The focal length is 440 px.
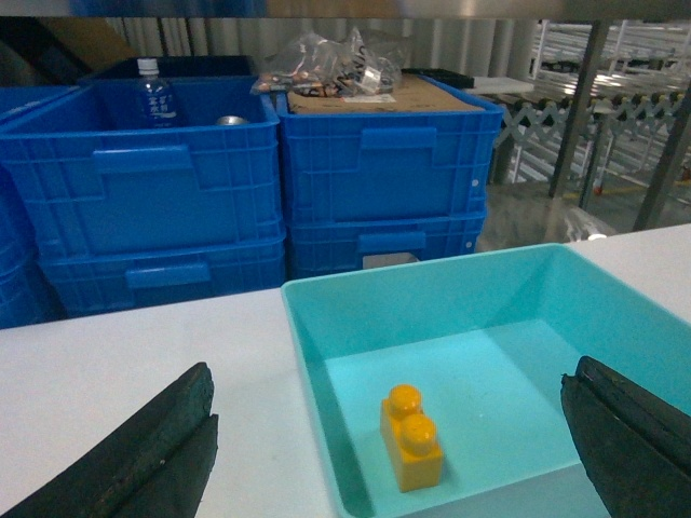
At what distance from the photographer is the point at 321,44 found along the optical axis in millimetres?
746

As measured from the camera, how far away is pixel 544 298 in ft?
1.649

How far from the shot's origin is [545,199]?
5.267 ft

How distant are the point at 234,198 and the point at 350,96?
0.316 metres

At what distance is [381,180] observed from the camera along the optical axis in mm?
628

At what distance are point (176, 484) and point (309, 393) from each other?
0.680ft

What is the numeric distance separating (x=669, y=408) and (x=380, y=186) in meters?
0.571

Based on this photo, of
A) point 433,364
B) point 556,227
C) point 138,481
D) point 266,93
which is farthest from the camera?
point 556,227

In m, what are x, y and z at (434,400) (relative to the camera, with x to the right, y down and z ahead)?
(0.073, 0.122, 0.409)

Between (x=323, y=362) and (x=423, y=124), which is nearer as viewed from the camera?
(x=323, y=362)

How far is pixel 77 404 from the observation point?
415mm

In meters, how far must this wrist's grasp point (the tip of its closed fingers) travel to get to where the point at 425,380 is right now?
0.349

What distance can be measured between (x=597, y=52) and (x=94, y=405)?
5.136 ft

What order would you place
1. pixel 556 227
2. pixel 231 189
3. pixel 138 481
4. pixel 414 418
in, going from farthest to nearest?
pixel 556 227, pixel 231 189, pixel 414 418, pixel 138 481

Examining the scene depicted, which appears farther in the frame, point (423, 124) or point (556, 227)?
point (556, 227)

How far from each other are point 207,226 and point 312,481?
357 millimetres

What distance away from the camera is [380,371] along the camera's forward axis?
443 mm

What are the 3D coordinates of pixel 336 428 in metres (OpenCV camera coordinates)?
(-0.017, 0.138, 0.381)

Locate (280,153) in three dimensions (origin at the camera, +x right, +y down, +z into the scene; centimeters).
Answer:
(-10.7, -16.5, 61.5)

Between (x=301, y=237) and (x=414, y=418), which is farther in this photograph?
(x=301, y=237)

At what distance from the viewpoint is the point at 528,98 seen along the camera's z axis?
67.56 inches

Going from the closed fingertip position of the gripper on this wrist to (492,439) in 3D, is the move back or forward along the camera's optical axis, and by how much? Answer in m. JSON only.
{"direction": "forward", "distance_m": 0.271}

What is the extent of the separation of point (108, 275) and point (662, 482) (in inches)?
24.33

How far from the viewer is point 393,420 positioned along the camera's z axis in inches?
13.26

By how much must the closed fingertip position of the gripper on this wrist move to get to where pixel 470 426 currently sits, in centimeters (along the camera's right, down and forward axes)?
(9.1, 11.5, 28.3)

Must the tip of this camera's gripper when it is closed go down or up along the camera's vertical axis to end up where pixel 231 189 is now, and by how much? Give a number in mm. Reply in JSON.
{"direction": "up", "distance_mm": 125}

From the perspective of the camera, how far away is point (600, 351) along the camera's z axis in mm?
438
